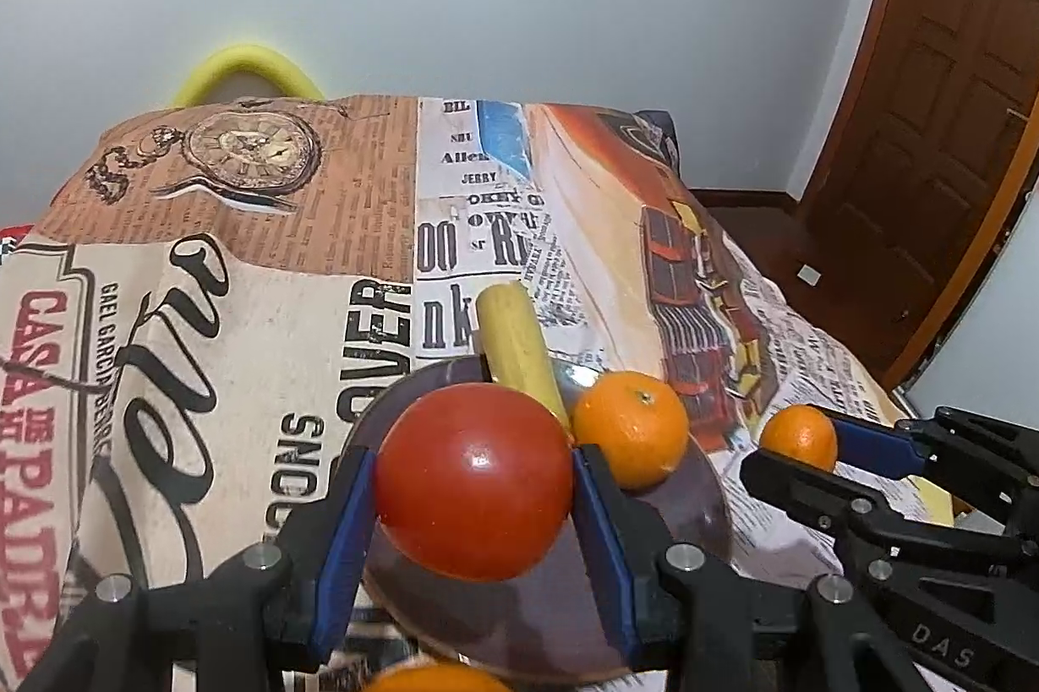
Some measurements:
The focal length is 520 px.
The vertical direction in the picture that takes the tomato @ x=473, y=465 to the dark round plate @ x=533, y=625 is down.
Pushing the tomato @ x=473, y=465 to the dark round plate @ x=533, y=625 moves it, in depth from the camera, farther
